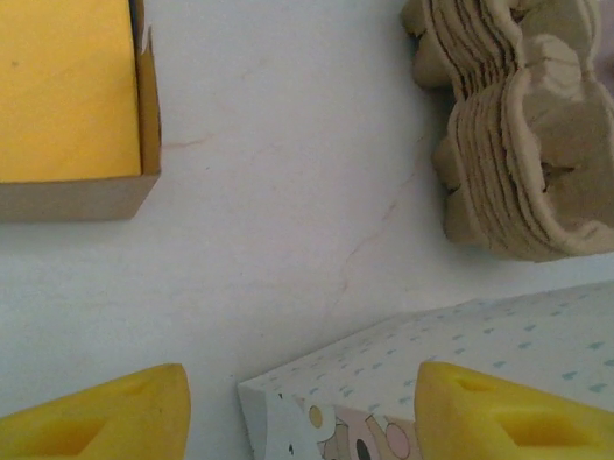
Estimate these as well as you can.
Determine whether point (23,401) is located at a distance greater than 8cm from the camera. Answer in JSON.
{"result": true}
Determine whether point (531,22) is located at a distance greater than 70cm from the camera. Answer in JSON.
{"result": false}
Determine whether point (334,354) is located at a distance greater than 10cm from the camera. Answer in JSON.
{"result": true}
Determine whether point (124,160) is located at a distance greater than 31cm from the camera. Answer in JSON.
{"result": false}
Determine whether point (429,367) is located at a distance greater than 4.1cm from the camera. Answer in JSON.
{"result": true}
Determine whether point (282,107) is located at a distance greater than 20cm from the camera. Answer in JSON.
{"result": true}
